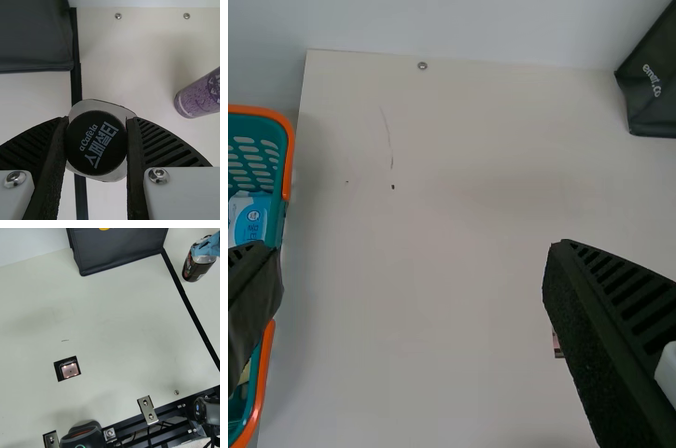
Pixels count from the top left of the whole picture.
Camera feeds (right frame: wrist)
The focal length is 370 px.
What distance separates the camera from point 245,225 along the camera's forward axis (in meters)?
0.503

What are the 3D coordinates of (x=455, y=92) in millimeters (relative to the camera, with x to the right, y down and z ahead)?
(5, -194, 534)

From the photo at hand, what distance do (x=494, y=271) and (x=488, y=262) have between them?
0.012 m

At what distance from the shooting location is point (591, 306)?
8.6 cm

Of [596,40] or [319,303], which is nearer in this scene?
[319,303]

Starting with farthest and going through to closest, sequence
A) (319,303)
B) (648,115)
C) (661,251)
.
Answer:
(648,115)
(661,251)
(319,303)

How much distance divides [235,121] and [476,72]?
1.125 ft

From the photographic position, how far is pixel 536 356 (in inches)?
16.41

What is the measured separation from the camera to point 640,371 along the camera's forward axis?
0.070m

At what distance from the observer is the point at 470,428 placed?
380mm

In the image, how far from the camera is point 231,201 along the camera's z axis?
522mm

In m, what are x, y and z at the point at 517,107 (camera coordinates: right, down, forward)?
(0.098, -0.175, 0.543)

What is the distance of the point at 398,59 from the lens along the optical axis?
1.774ft

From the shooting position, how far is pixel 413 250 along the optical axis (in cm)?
43.9

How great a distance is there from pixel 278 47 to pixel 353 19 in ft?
0.408

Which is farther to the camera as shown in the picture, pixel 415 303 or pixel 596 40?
pixel 596 40

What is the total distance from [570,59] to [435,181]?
30.6 cm
